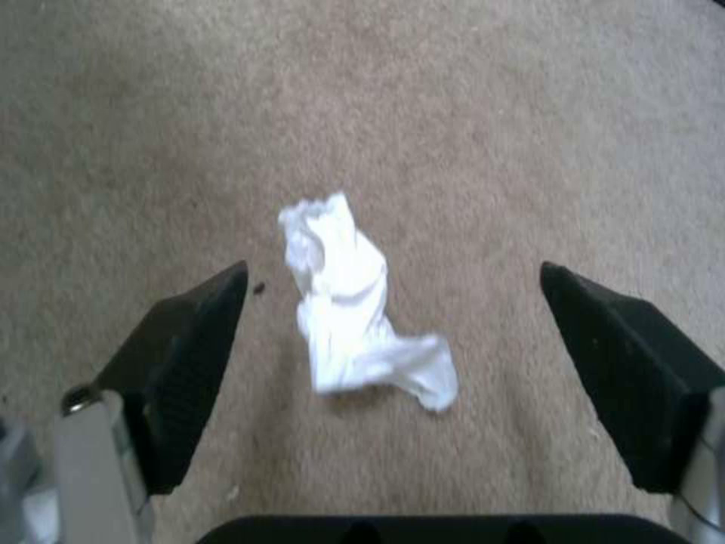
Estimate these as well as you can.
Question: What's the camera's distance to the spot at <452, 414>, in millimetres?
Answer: 166 mm

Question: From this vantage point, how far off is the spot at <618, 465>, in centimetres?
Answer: 17.5 cm

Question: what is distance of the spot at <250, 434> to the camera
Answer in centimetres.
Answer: 14.4 cm

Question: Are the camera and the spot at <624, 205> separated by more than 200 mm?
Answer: yes

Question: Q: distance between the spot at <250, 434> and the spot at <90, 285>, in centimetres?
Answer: 8.3 cm

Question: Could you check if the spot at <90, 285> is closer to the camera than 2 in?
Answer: no

